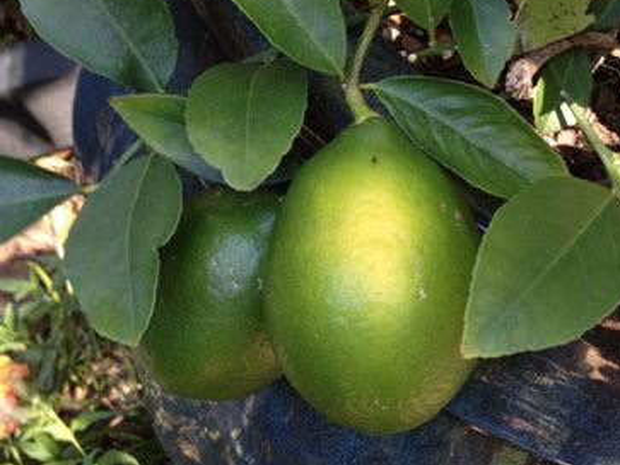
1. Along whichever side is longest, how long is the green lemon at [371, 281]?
The estimated length of the green lemon at [371, 281] is 82 millimeters.
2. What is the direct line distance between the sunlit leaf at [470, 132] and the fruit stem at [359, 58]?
The estimated distance from the fruit stem at [359, 58] to the sunlit leaf at [470, 132] is 40 millimeters.
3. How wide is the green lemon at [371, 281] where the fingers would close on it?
In reality, the green lemon at [371, 281] is 53 millimeters wide.
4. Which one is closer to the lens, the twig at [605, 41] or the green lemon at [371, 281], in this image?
When the twig at [605, 41] and the green lemon at [371, 281] are compared by distance to the camera, the closer is the green lemon.
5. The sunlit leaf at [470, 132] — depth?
In camera coordinates, the sunlit leaf at [470, 132] has a depth of 518 millimeters.
